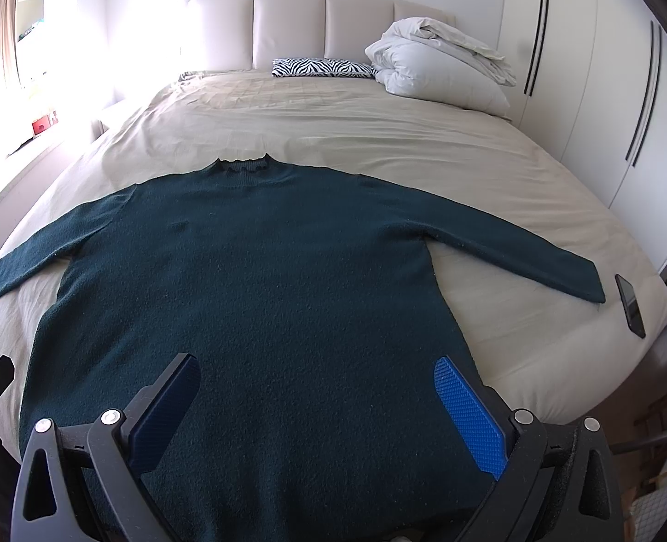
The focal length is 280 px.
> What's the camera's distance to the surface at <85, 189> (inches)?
14.5
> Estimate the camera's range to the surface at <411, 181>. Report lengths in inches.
18.0
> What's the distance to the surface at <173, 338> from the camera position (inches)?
8.7
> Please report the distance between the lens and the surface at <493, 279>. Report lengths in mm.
311
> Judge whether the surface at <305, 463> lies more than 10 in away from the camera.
no
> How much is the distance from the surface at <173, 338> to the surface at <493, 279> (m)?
0.352
